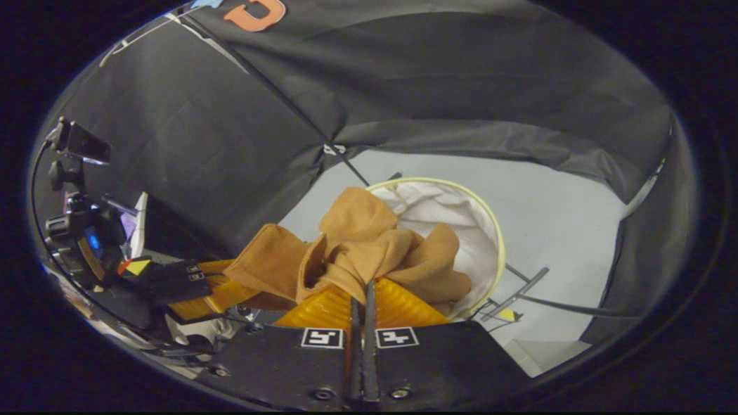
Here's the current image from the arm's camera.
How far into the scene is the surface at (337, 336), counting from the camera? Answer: Roughly 67 millimetres.
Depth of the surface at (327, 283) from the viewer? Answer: Roughly 115 millimetres.
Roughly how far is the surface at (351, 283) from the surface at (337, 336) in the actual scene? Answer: Roughly 47 millimetres.
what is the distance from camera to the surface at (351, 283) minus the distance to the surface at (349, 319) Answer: Roughly 26 millimetres.
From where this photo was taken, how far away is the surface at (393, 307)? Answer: Roughly 95 millimetres.
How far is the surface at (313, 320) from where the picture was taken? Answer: Roughly 83 millimetres.
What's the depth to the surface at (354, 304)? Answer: Roughly 100 millimetres.
